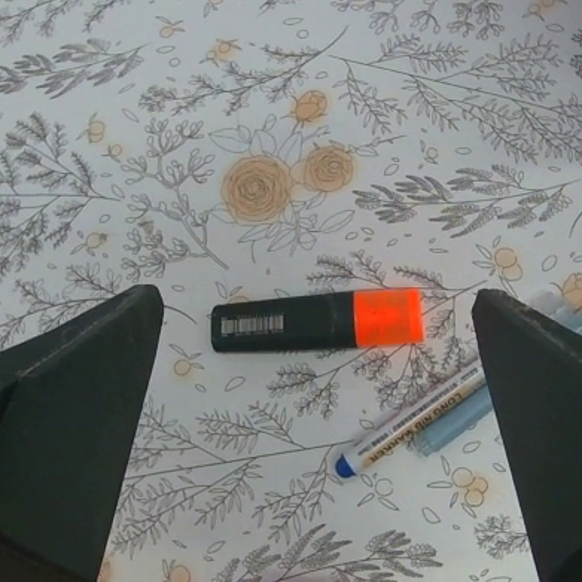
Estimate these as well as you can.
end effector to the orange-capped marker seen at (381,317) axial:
64 mm
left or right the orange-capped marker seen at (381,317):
right
